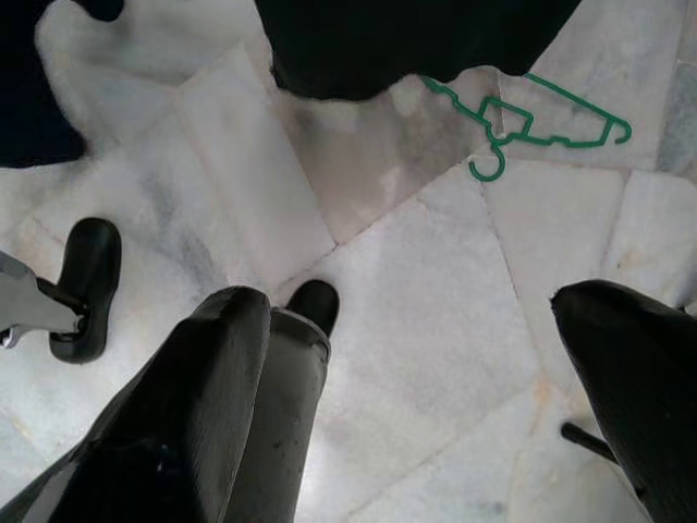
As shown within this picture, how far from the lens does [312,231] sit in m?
0.622

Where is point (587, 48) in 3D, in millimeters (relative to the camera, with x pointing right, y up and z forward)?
(361, 306, 639)

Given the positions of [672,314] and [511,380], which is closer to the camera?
[672,314]

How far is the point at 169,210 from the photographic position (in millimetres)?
609

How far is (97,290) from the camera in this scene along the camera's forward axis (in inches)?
23.03

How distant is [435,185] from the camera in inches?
24.78

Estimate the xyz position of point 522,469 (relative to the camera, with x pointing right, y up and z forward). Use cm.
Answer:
(27.1, -32.7, 65.7)

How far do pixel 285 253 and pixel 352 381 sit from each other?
20.9 cm

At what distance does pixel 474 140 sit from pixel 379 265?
0.748 feet

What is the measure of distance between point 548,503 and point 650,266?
0.399m

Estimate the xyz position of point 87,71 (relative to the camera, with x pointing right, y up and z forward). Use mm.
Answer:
(-353, 251, 594)

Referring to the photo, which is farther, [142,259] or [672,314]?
[142,259]

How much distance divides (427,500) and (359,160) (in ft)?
1.690

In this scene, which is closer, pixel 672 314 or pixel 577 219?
pixel 672 314

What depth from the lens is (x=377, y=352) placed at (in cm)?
63.1

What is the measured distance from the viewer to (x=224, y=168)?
611 mm

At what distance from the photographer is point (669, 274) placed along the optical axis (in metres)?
0.666

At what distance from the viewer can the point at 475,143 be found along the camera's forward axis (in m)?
0.630

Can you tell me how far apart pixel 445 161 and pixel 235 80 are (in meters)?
0.319

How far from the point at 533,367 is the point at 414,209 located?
0.299 metres

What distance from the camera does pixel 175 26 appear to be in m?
0.600
